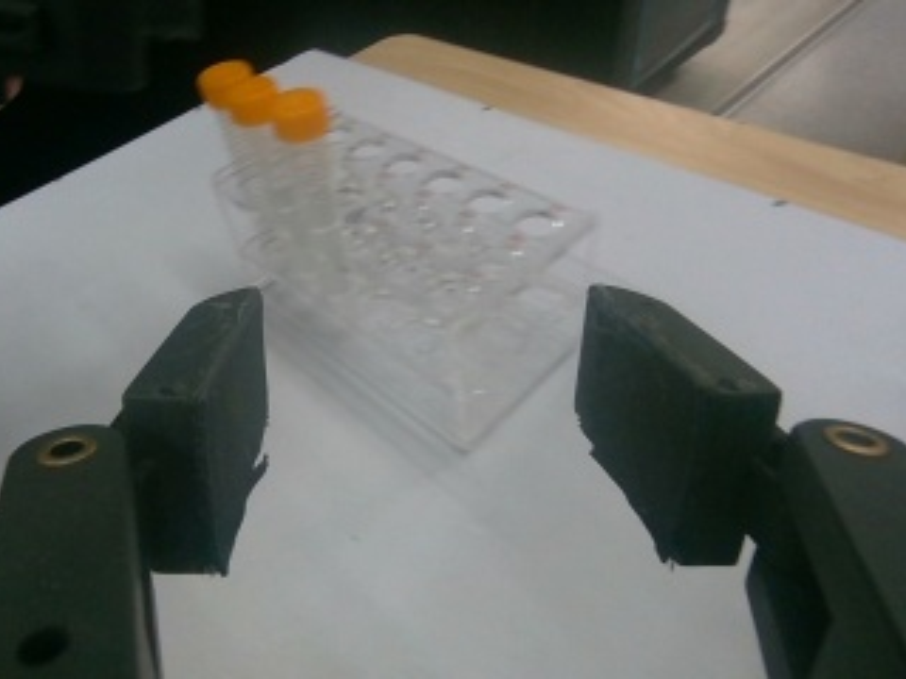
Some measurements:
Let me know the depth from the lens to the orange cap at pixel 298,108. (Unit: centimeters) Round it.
22

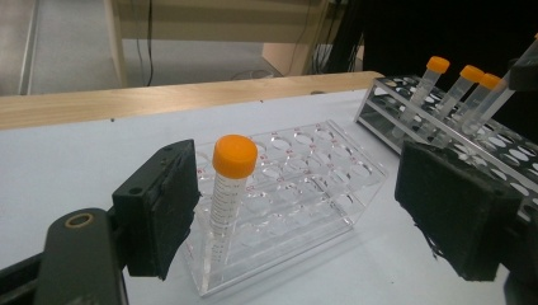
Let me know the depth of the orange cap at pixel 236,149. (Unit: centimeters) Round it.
13

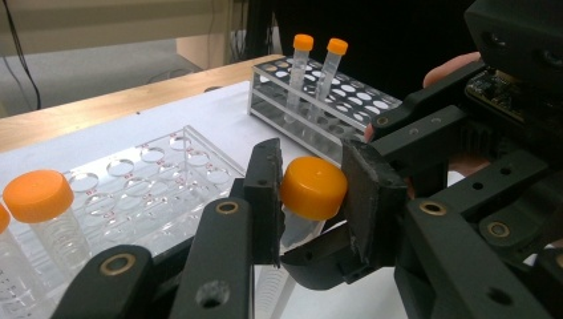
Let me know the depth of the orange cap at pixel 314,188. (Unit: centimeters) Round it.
9

